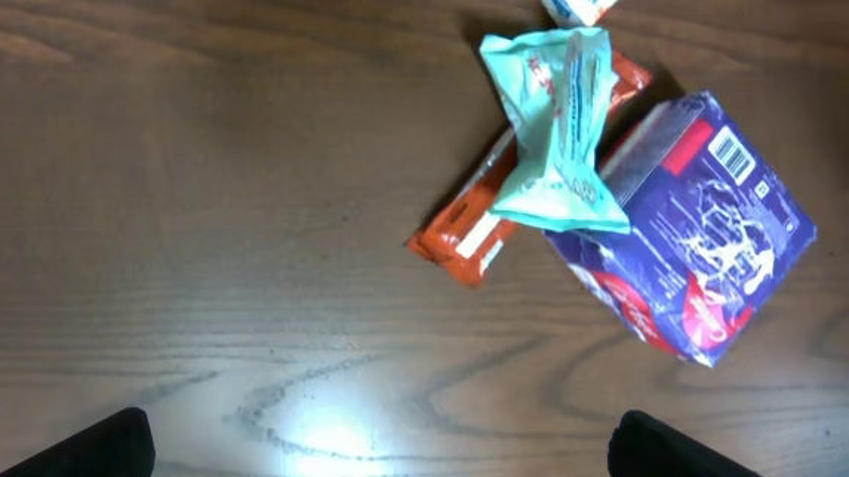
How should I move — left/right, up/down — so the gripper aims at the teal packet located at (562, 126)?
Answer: Right by 9.7 cm and up by 2.8 cm
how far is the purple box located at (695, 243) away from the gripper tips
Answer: 26.8 cm
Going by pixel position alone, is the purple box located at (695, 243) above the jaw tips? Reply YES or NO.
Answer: YES
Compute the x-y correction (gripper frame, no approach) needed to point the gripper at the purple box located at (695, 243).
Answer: Right by 18.7 cm and down by 3.8 cm
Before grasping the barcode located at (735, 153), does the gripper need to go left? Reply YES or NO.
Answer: NO
